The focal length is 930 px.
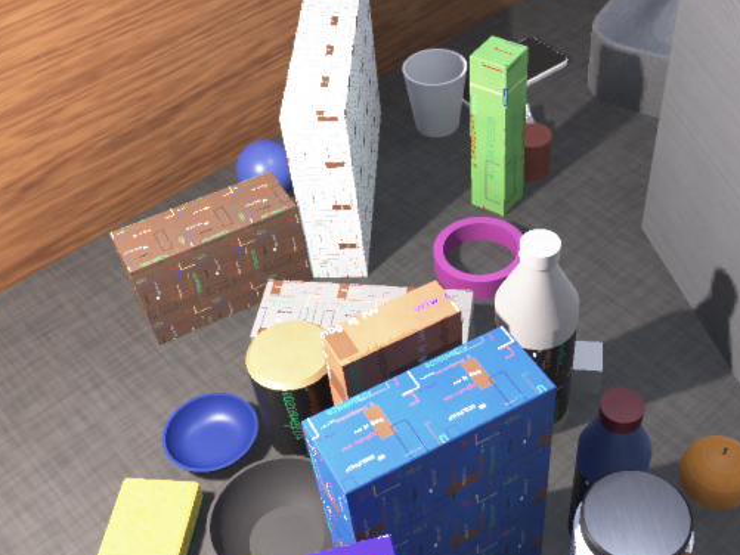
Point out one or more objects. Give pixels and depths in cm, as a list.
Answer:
- cup [436, 99]: 107.2 cm
- bowl [210, 433]: 84.2 cm
- cylinder [536, 152]: 102.0 cm

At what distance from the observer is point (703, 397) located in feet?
2.691

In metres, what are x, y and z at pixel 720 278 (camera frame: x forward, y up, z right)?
(0.824, 0.000, 0.313)

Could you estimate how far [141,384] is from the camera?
0.895 metres

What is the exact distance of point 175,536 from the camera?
0.745 m

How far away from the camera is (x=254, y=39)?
1054 mm

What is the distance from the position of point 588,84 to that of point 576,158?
0.141 metres

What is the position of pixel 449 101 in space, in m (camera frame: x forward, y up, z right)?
(1.078, 0.201, 0.092)

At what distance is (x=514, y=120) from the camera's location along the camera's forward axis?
93.9 cm

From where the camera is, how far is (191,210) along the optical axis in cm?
90.7

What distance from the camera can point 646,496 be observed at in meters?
0.588

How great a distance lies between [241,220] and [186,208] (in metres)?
0.059

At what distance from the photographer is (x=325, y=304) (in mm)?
851
